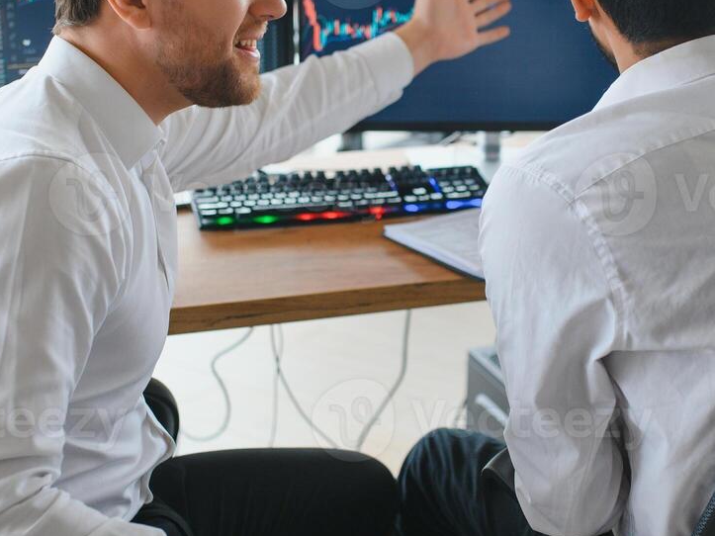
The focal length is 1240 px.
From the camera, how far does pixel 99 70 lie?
1282mm

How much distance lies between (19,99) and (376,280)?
1.99 ft

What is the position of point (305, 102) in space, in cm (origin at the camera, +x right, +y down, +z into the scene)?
(-8, -25, 190)

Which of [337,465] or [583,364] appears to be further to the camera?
[337,465]

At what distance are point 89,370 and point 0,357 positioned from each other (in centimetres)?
21

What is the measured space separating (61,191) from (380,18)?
996 mm

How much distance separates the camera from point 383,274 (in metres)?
1.71

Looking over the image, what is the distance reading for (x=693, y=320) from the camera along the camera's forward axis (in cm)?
108

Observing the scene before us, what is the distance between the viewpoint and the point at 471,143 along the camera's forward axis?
237 centimetres

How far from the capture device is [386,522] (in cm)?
164

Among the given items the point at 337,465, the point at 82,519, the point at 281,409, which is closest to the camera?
the point at 82,519

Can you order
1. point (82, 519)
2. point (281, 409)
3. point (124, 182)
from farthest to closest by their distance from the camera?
point (281, 409)
point (124, 182)
point (82, 519)

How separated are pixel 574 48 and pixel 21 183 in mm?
1193

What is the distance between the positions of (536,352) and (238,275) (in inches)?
25.4

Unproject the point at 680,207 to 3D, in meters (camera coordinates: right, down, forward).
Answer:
(0.29, -0.05, 1.08)

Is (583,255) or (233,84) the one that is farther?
(233,84)

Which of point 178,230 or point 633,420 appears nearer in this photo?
point 633,420

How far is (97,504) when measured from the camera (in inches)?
52.2

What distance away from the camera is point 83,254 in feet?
3.64

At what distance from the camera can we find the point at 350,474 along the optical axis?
1.64m

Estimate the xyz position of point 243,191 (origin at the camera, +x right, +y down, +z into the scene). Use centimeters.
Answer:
(-18, -12, 195)

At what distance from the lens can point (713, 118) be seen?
1.13m

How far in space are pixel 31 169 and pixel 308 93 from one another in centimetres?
84
